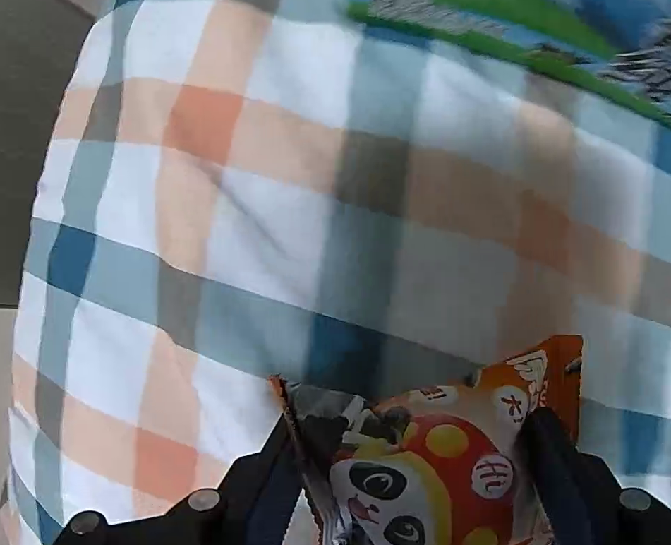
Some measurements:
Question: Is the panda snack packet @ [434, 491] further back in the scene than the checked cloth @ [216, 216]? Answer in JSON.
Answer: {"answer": false}

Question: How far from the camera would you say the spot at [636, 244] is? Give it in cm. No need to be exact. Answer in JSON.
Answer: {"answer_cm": 15}

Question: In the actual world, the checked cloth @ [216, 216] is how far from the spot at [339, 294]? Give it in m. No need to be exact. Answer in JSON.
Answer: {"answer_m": 0.06}

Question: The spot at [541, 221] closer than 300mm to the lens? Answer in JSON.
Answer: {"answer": true}

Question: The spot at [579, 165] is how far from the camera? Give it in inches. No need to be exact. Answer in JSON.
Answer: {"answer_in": 6}

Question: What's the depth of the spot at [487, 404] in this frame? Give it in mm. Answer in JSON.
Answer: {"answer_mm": 114}

